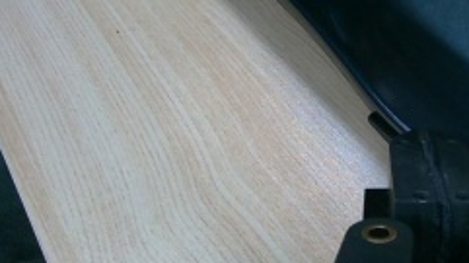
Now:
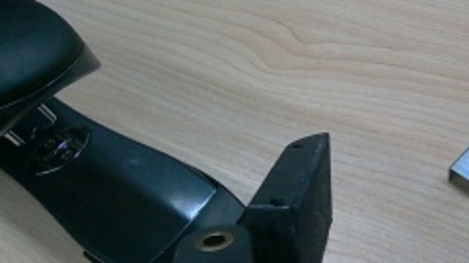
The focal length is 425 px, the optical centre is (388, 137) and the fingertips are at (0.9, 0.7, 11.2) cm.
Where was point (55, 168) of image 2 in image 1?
out of view
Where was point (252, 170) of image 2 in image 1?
out of view
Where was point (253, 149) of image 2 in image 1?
out of view
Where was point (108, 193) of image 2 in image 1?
[409, 43]
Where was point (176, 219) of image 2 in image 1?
out of view
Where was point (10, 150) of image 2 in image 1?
out of view
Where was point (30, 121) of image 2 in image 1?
out of view
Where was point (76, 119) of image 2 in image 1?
out of view
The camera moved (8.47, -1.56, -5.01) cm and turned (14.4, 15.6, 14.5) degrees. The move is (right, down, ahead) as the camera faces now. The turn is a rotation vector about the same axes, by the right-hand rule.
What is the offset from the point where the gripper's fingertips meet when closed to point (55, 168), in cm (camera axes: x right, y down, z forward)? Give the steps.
Match in image 1: out of view, so can't triangulate
Depth ≈ 18.4 cm
Right of the camera ≈ -14.6 cm
Down from the camera ≈ 1.3 cm
From the fingertips = (right, down, depth) − fingertips = (-14.6, 1.3, 18.4) − (0.9, 0.7, 11.2) = (-15.5, 0.6, 7.2) cm
Between the fingers? no
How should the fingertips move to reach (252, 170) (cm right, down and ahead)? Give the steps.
Match in image 1: out of view, so can't triangulate
Depth ≈ 19.2 cm
Right of the camera = (x − centre x) × depth / focal length = (252 − 388) × 19.2 / 425 = -6.1 cm
Down from the camera = (y − centre y) × depth / focal length = (170 − 137) × 19.2 / 425 = 1.5 cm
From the fingertips = (right, down, depth) − fingertips = (-6.1, 1.5, 19.2) − (0.9, 0.7, 11.2) = (-7.0, 0.8, 8.0) cm
Between the fingers? no
